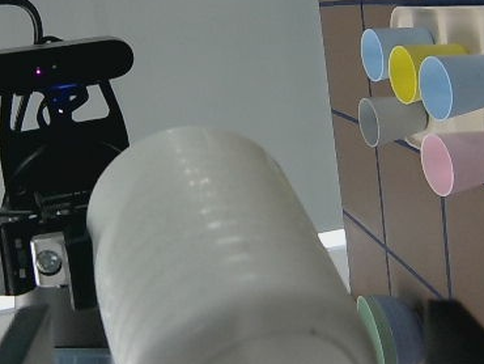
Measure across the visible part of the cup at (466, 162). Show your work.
Real size ≈ 6.6 cm
Edge pixels: (465, 133), (468, 188)
Size in pixels = √((468 − 465)² + (188 − 133)²) = 55 px
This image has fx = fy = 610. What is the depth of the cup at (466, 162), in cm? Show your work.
Depth = focal length × real size ÷ size in pixels = 610 × 6.6 ÷ 55 = 73.2 cm
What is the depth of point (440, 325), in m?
0.136
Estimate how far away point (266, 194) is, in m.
0.186
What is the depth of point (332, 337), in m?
0.151
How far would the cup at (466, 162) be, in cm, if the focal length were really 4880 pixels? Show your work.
Depth = focal length × real size ÷ size in pixels = 4880 × 6.6 ÷ 55 = 585.6 cm
